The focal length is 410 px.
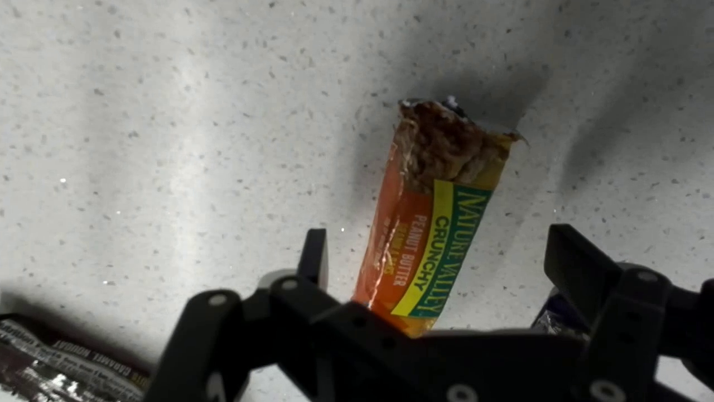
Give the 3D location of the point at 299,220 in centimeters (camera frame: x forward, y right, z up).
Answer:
(19.1, -2.9, -1.1)

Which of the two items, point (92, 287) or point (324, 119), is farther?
point (92, 287)

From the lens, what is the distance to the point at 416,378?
7.3 cm

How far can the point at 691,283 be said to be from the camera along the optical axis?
0.211 meters

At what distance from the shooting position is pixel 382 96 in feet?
0.551

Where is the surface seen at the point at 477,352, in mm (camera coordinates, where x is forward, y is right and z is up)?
(88, 25, -34)

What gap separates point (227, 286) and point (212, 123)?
8.4cm

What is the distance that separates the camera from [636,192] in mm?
189

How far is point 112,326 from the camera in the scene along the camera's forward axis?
0.214 meters

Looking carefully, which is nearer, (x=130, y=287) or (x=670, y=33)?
(x=670, y=33)

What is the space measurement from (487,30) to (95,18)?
0.149 metres

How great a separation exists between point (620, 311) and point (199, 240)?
17.0cm

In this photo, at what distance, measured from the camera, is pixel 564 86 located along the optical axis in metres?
0.168

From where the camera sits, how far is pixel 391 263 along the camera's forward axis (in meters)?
0.170

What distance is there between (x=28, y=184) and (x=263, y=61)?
0.394ft

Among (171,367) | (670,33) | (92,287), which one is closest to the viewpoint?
(171,367)

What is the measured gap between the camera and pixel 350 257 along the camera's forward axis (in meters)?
0.200

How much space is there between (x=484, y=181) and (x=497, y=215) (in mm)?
41

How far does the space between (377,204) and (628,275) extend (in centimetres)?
9.6

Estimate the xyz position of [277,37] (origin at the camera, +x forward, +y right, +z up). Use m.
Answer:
(0.158, -0.032, 0.062)

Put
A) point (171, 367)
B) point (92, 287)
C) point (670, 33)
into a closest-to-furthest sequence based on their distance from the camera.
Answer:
point (171, 367)
point (670, 33)
point (92, 287)

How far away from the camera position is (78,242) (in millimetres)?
193
